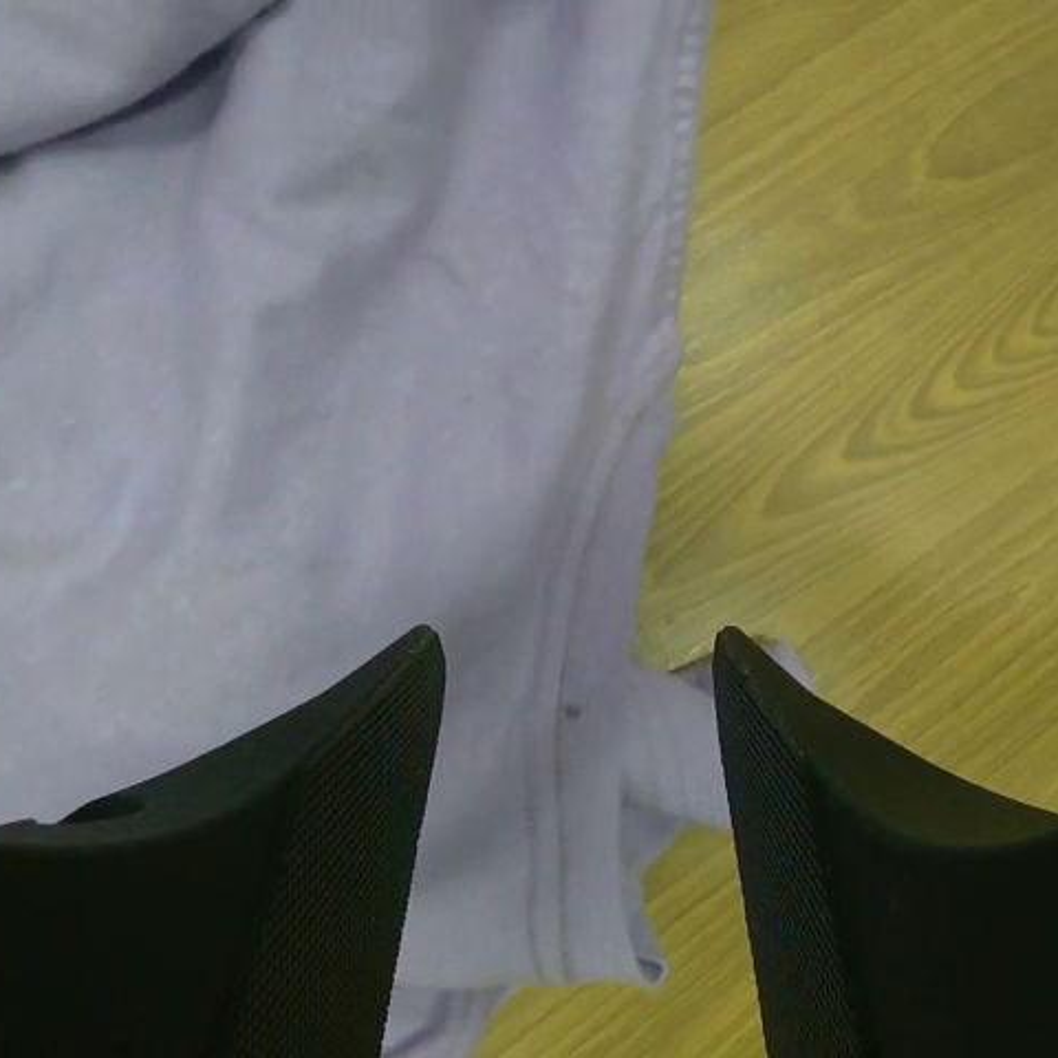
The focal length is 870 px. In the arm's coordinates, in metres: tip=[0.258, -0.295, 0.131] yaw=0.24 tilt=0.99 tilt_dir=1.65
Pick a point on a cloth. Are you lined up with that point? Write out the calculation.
Cloth: pixel (287, 296)
Going straight down, the gripper lands at: (514, 638)
Offset right in the picture ~ -0.059 m
Offset up in the picture ~ 0.088 m
Picture right, in the arm's axes = (cos(yaw), sin(yaw)) = (cos(0.24), sin(0.24)) = (0.971, 0.238)
Picture up, in the arm's axes = (-sin(yaw), cos(yaw)) = (-0.238, 0.971)
Move = offset right * picture right + offset up * picture up = -0.059 * (0.971, 0.238) + 0.088 * (-0.238, 0.971) = (-0.078, 0.071) m
Target = tip + move = (0.258, -0.295) + (-0.078, 0.071) = (0.180, -0.224) m
Distance to move = sqrt((-0.078)**2 + 0.071**2) = 0.105 m
Lined up (within 0.02 m)? 0.105 >= 0.02, so no
